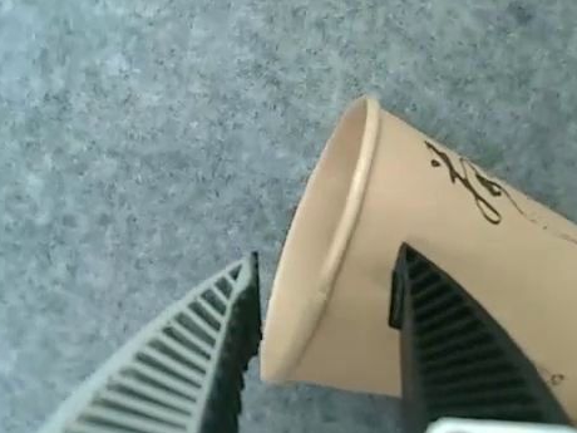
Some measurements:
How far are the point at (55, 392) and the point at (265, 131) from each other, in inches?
3.9 inches

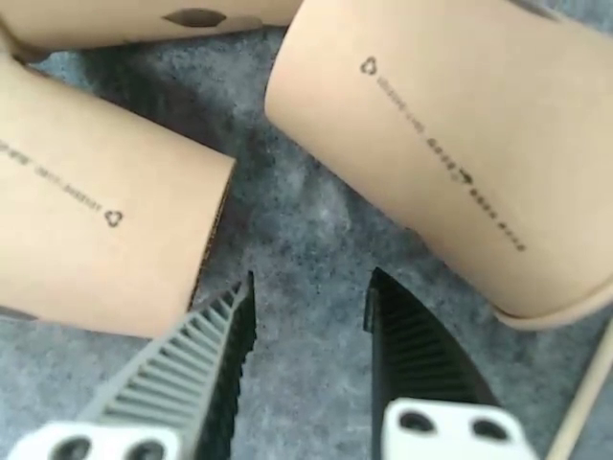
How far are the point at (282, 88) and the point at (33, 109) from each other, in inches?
2.1 inches

